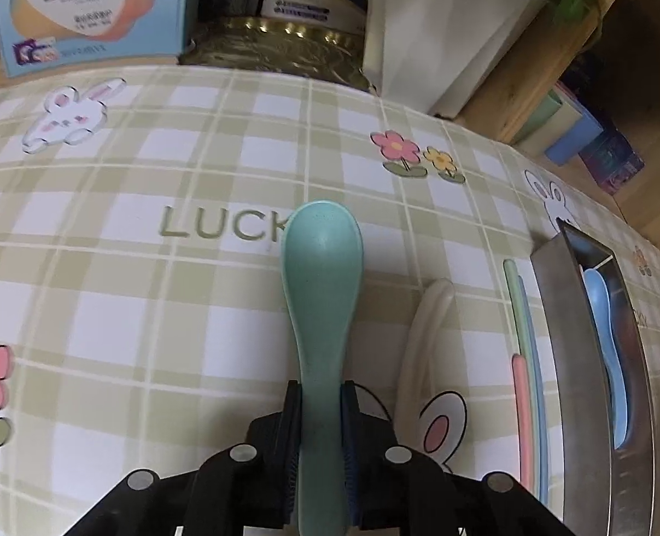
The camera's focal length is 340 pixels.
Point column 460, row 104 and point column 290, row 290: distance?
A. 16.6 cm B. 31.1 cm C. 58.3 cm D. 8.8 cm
B. 31.1 cm
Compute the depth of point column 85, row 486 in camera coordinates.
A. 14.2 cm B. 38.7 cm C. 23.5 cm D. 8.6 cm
D. 8.6 cm
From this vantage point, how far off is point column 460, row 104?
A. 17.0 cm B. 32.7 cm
B. 32.7 cm
